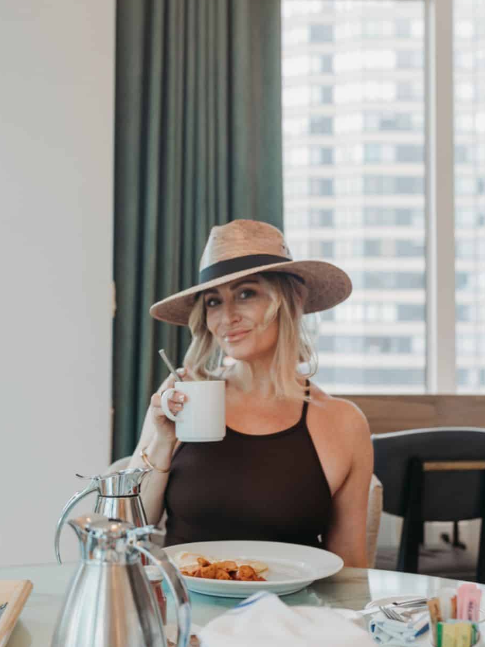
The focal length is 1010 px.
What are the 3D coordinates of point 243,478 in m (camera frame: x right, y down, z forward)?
(0.00, 0.28, 1.85)

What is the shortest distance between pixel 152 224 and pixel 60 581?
165cm

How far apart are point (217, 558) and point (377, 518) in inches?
24.3

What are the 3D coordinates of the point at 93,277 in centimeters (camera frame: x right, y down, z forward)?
(-43, -13, 289)

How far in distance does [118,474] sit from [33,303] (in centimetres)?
179

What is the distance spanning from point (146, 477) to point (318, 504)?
1.03 ft

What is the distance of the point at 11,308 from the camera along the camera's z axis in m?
2.87

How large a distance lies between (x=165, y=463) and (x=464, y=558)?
1.29 m

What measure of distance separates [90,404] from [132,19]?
1.15 metres

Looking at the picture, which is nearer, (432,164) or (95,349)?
(95,349)

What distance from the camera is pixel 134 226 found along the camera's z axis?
298 cm

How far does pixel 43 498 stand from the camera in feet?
9.44

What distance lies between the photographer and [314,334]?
11.2ft

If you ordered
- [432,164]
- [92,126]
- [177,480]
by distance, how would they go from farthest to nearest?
[432,164] → [92,126] → [177,480]

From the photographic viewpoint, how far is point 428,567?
8.97 feet

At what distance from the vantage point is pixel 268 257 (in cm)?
198

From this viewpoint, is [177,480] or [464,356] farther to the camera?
[464,356]

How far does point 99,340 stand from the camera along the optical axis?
9.48 ft

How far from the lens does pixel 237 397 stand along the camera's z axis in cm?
199

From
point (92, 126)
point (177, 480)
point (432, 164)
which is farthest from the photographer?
point (432, 164)

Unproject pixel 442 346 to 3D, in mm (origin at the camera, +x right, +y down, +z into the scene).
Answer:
(670, 73, 3416)

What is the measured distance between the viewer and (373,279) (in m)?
3.45
